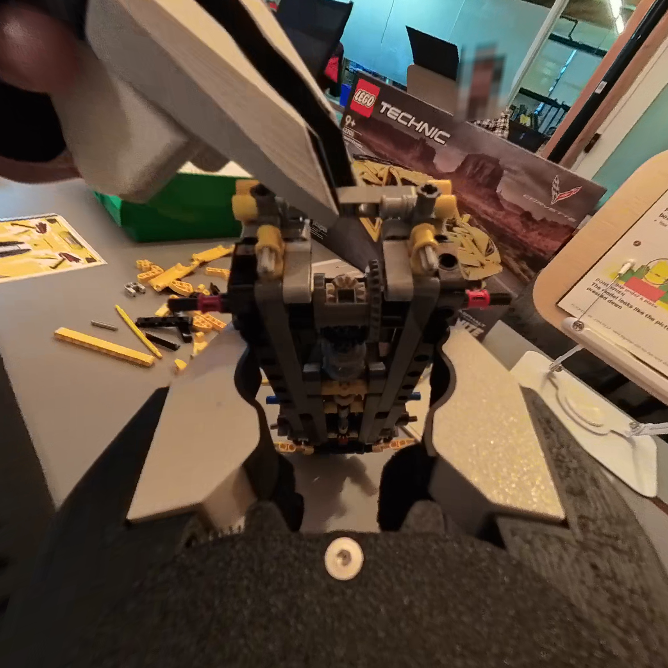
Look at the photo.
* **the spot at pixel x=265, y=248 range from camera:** 94 mm
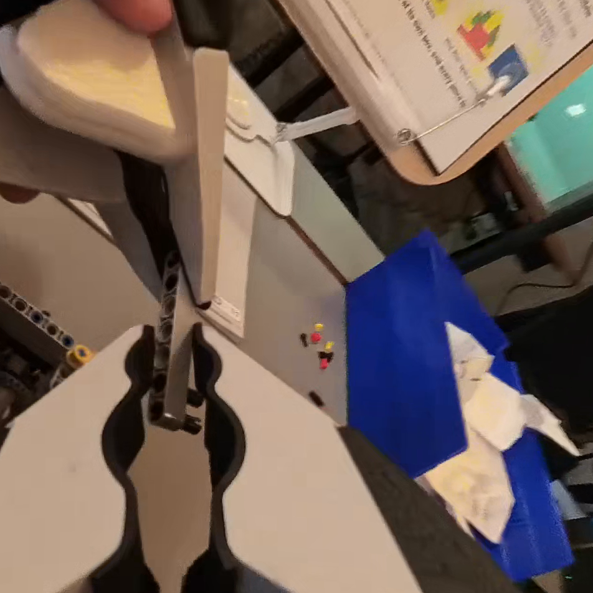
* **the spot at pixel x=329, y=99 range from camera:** 3366 mm
